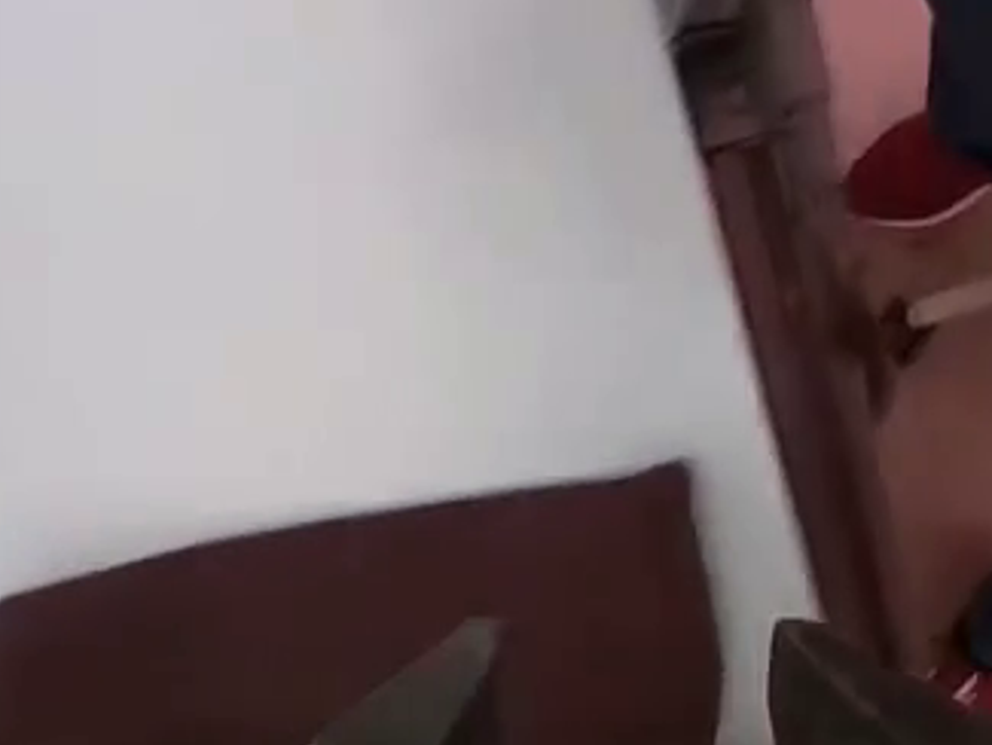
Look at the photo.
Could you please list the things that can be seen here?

White surface, dark maroon flat item, two gripper jaws, red object, dark blue object, brownish floor

how far forward must the claw go to be level with the point at pixel (328, 673)
Report lengths in m.

roughly 0.076 meters

Alignment to the point at pixel (328, 673), two components please: lateral and vertical. Report lengths in m.

0.054 meters to the left and 0.045 meters down

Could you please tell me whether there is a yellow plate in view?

No, there isn't.

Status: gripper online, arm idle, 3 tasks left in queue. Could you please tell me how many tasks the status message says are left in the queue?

3 tasks

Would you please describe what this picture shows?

A blurry view over a white surface with a dark maroon, flat item on it, two dark gripper jaws at the bottom, and a brownish floor area with a red object on the right.

